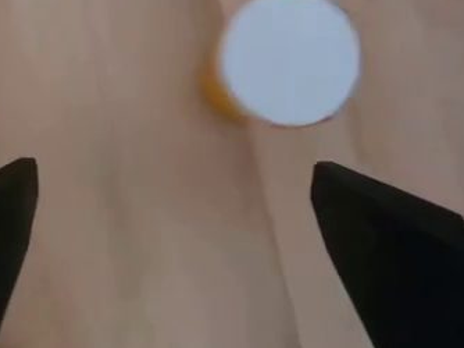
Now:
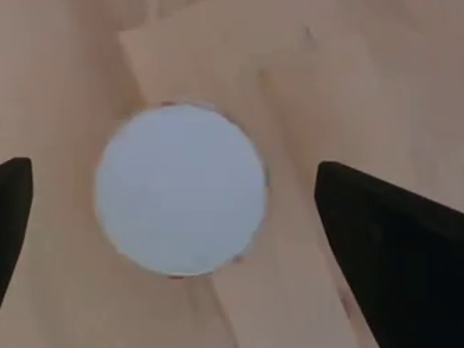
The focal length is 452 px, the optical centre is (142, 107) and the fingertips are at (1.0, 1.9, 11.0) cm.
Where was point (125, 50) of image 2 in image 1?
out of view
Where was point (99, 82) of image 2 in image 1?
[189, 3]
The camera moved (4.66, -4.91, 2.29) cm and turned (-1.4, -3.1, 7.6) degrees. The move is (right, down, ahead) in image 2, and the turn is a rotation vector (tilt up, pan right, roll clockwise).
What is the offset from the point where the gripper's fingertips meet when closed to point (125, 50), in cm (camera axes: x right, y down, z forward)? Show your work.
In image 1: out of view, so can't triangulate
Depth by eye ~ 19.7 cm
Right of the camera = (x - centre x) * depth / focal length = (125 - 142) * 19.7 / 452 = -0.7 cm
Down from the camera = (y - centre y) * depth / focal length = (50 - 107) * 19.7 / 452 = -2.5 cm
Offset = (right, down, depth) - fingertips = (-0.7, -2.5, 19.7) - (1.0, 1.9, 11.0) = (-1.7, -4.4, 8.7) cm
Would closing now pinch that exact spot? no
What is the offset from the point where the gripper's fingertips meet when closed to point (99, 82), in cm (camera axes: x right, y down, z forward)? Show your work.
In image 1: (189, 3)
Lens distortion: small
With the camera's turn undone = (189, 3) rotated by (1.4, 3.1, -7.6) degrees = (199, -16)
Disparity in x = 199 - 99 = 100 px
Pixels from centre = 199 - 142 = 57 px
Depth = (focal length * move right - pixels from centre * move ahead) / disparity = (452 * 4.66 - 57 * 2.29) / 100 = (2106.32 - 130.53) / 100 = 1975.79 / 100 = 19.8 cm
Right of the camera = (x - centre x) * depth / focal length = (99 - 142) * 19.8 / 452 = -1.9 cm
Down from the camera = (y - centre y) * depth / focal length = (82 - 107) * 19.8 / 452 = -1.1 cm
Offset = (right, down, depth) - fingertips = (-1.9, -1.1, 19.8) - (1.0, 1.9, 11.0) = (-2.9, -3.0, 8.8) cm
Would closing now pinch that exact spot? no
